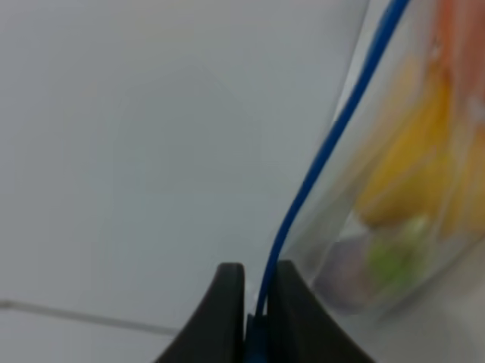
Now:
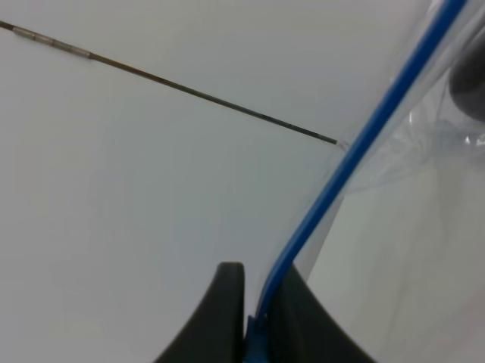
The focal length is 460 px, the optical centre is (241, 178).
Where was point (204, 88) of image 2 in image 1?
[120, 317]
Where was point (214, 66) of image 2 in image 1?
[129, 298]
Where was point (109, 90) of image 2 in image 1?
[33, 330]
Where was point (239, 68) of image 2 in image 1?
[151, 298]
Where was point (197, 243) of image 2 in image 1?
out of view
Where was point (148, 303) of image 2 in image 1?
out of view
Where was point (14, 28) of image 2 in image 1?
out of view
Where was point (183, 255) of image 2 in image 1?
out of view
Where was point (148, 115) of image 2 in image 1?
[68, 348]
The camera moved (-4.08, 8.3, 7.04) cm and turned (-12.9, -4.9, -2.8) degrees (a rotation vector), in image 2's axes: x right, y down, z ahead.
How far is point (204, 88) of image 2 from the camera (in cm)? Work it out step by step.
Same point in image 1: (120, 317)
Lens distortion: small
With the camera's turn undone = (120, 317) rotated by (12.9, 4.9, 2.8) degrees = (161, 203)
Disparity in y = 203 − 88 = 115 px
Pixels from centre = 203 − 178 = 25 px
Depth = (focal length × move down − pixels from centre × move ahead) / disparity = (460 × 8.3 − 25 × 7.04) / 115 = (3818 − 176) / 115 = 3642 / 115 = 31.7 cm
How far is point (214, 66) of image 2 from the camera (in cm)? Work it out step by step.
Same point in image 1: (129, 298)
Lens distortion: small
With the camera's turn undone = (129, 298) rotated by (12.9, 4.9, 2.8) degrees = (170, 186)
Disparity in y = 186 − 66 = 120 px
Pixels from centre = 186 − 178 = 8 px
Depth = (focal length × move down − pixels from centre × move ahead) / disparity = (460 × 8.3 − 8 × 7.04) / 120 = (3818 − 56.32) / 120 = 3761.68 / 120 = 31.3 cm
